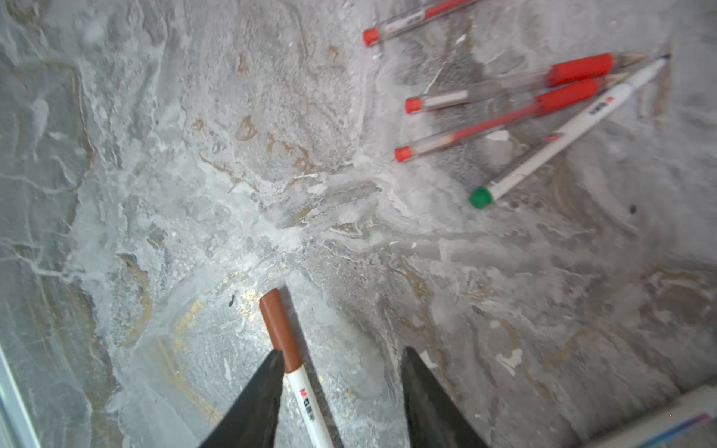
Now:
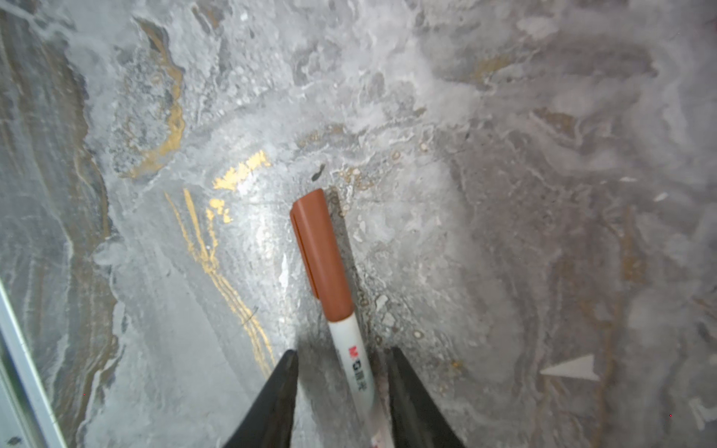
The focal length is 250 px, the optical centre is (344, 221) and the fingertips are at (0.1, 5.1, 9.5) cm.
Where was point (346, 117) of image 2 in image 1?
[238, 264]
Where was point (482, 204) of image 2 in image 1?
[325, 284]
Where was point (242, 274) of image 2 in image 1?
[202, 382]
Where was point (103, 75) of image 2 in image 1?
[102, 290]
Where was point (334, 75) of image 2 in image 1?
[226, 246]
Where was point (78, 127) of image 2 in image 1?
[90, 325]
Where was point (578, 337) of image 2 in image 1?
[412, 342]
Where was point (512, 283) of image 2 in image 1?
[360, 323]
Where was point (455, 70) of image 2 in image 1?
[286, 222]
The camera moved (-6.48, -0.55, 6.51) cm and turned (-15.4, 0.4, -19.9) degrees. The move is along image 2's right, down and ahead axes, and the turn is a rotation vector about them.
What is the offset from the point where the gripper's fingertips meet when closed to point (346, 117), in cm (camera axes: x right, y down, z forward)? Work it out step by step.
Match in image 1: (238, 264)
Lens distortion: small
Corrected for the turn = (238, 264) rotated by (15.4, -0.4, 19.9) degrees = (238, 158)
Shift in x = 238 − 346 = -108 px
Pixels from centre = 238 − 344 = -106 px
Depth = (focal length × move right − pixels from centre × move ahead) ÷ shift = (250 × (-6.48) − (-106) × 6.51) ÷ (-108) = (-1620 − (-690.06)) ÷ (-108) = -929.94 ÷ (-108) = 8.6 cm
Right of the camera ≈ 0.1 cm
Down from the camera ≈ -3.3 cm
Offset = (right, down, depth) − fingertips = (0.1, -3.3, 8.6) − (0.1, 5.1, 9.5) = (0.0, -8.4, -0.9) cm
Would the fingertips close on that exact spot? no
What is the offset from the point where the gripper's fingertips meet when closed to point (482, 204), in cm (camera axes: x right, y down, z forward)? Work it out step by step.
Match in image 1: (325, 284)
Lens distortion: small
Corrected for the turn = (325, 284) rotated by (15.4, -0.4, 19.9) degrees = (315, 207)
Shift in x = 315 − 482 = -167 px
Pixels from centre = 315 − 344 = -29 px
Depth = (focal length × move right − pixels from centre × move ahead) ÷ shift = (250 × (-6.48) − (-29) × 6.51) ÷ (-167) = (-1620 − (-188.79)) ÷ (-167) = -1431.21 ÷ (-167) = 8.6 cm
Right of the camera = (x − centre x) × depth ÷ focal length = (482 − 344) × 8.6 ÷ 250 = 4.7 cm
Down from the camera = (y − centre y) × depth ÷ focal length = (204 − 221) × 8.6 ÷ 250 = -0.6 cm
Offset = (right, down, depth) − fingertips = (4.7, -0.6, 8.6) − (0.1, 5.1, 9.5) = (4.6, -5.7, -0.9) cm
Would the fingertips close on that exact spot? no
